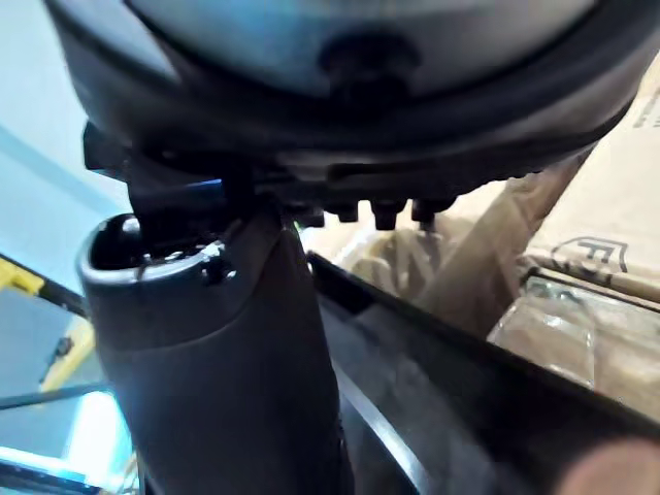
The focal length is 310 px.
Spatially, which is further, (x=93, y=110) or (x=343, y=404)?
(x=343, y=404)

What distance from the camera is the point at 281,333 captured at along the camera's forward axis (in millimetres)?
62

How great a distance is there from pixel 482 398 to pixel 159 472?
3.29 inches

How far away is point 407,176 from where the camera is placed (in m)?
0.069

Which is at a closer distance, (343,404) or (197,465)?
(197,465)

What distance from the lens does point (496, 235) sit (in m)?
0.125

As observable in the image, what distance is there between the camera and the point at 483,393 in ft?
0.302

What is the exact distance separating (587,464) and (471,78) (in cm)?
8.9

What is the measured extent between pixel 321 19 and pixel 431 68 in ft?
0.066

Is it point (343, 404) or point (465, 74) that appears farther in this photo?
point (343, 404)

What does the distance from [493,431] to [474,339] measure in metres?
0.026

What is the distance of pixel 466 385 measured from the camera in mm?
95

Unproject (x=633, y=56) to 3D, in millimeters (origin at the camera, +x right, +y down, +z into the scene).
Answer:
(52, -34, 52)

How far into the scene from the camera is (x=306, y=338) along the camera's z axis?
6.8 cm

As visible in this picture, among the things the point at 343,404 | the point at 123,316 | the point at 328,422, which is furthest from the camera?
the point at 343,404

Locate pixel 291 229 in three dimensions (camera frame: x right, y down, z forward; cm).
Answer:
(-1.0, -0.5, 7.1)

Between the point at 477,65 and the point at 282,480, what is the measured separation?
0.088m

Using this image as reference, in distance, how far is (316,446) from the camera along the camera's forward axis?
0.233 feet

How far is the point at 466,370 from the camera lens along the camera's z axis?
98 millimetres

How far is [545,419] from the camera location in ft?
0.268

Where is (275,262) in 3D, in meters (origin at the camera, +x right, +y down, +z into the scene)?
(-0.012, 0.002, 0.062)

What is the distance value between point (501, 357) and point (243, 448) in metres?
0.076

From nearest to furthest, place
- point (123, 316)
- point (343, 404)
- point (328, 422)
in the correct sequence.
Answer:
point (123, 316), point (328, 422), point (343, 404)
